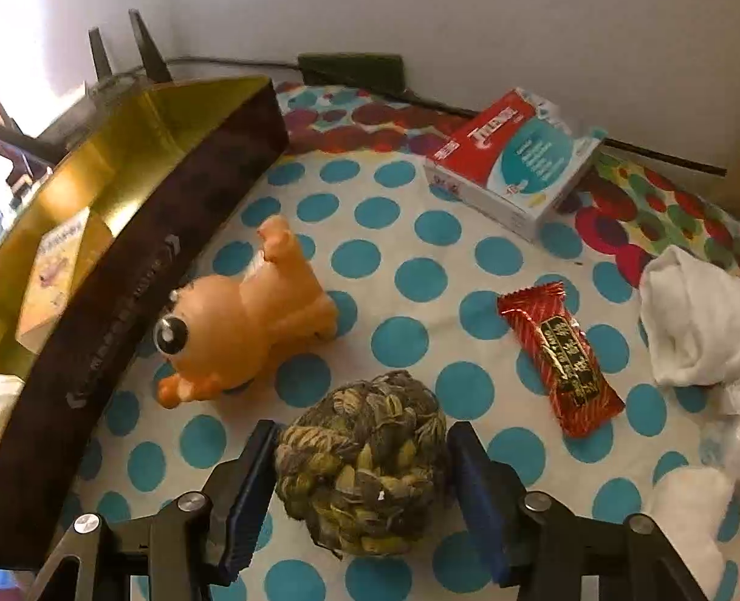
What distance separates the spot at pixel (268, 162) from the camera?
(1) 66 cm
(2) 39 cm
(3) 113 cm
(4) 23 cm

(4) 23 cm

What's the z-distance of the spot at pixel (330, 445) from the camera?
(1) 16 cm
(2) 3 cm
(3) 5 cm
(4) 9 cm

(4) 9 cm

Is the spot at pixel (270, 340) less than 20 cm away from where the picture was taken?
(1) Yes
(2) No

(1) Yes

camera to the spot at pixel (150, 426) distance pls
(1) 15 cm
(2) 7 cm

(1) 15 cm

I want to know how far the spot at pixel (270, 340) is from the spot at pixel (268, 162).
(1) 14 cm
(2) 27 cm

(1) 14 cm

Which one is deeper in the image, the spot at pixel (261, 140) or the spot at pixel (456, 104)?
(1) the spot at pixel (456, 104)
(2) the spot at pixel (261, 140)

(1) the spot at pixel (456, 104)

